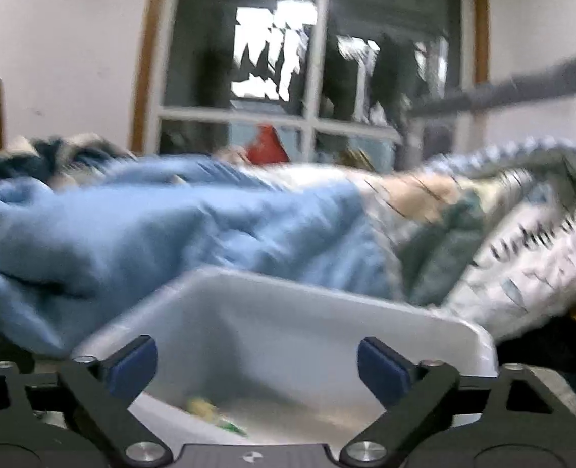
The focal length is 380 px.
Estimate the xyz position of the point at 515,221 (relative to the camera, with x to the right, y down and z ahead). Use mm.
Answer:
(255, -16, 370)

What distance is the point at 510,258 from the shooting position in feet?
1.155

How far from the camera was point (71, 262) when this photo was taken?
1.109 feet

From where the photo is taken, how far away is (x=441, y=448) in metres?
0.054

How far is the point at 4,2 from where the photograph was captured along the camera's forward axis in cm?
136.6

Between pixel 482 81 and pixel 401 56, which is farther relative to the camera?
pixel 401 56

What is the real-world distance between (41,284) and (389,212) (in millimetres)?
418

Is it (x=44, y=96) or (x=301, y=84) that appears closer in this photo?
(x=44, y=96)

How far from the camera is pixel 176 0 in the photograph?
2.154m

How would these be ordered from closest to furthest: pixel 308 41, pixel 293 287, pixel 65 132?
pixel 293 287 < pixel 65 132 < pixel 308 41

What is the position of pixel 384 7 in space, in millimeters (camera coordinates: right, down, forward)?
(691, -1558, 2212)

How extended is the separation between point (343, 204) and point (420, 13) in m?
2.495

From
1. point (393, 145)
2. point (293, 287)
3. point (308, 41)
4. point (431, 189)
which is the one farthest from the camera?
point (393, 145)

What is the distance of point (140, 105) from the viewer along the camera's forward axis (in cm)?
220.1

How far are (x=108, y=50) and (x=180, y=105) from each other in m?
0.633

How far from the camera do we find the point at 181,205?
0.386 m

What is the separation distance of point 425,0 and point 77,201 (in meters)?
2.675

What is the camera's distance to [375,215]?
0.409 metres

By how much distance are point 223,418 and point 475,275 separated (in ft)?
0.990

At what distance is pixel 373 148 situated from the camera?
2.583 meters

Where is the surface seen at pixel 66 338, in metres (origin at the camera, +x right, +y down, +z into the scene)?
(-0.229, 0.107, 0.334)

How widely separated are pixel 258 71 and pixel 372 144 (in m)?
0.923
